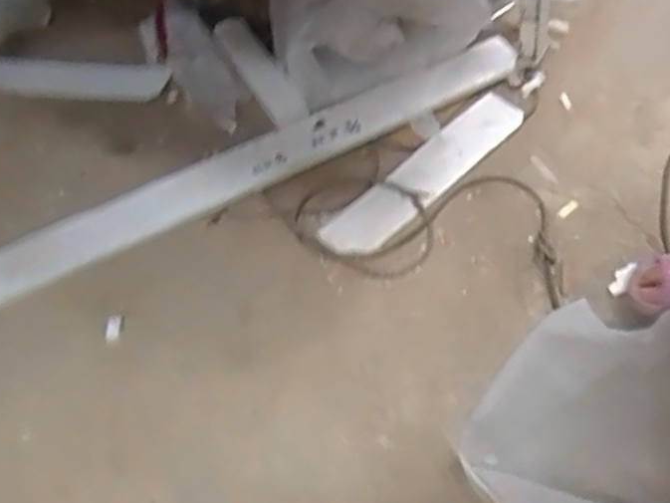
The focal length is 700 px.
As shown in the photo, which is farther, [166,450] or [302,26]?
[302,26]

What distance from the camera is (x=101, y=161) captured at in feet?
5.297

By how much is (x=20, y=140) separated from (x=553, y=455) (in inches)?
51.77

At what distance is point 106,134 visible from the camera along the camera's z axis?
163.2cm

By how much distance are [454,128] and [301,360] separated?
1.884 ft

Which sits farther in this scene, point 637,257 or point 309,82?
point 309,82

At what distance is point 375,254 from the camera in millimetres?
1290

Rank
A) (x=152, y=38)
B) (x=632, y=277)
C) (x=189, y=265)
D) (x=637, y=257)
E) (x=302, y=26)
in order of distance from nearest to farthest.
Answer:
(x=632, y=277) < (x=637, y=257) < (x=189, y=265) < (x=302, y=26) < (x=152, y=38)

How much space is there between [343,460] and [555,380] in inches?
13.07

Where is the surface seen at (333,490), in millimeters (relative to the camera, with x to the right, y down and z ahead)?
(3, 337, 1053)

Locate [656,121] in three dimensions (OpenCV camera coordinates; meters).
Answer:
(0.683, -0.276, 1.403)

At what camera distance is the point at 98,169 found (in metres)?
1.605

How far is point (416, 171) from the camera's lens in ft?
4.513

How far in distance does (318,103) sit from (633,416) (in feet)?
2.974

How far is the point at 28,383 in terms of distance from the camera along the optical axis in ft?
4.048

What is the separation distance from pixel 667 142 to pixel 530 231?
1.275ft

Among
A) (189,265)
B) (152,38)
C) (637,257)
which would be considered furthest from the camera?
(152,38)

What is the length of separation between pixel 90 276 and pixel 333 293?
0.453 metres

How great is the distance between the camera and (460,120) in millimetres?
1429

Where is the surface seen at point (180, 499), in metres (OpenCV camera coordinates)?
(-0.211, 0.345, 1.072)

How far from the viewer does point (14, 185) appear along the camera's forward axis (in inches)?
62.90

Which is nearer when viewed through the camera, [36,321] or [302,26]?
[36,321]

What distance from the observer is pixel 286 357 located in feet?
3.900
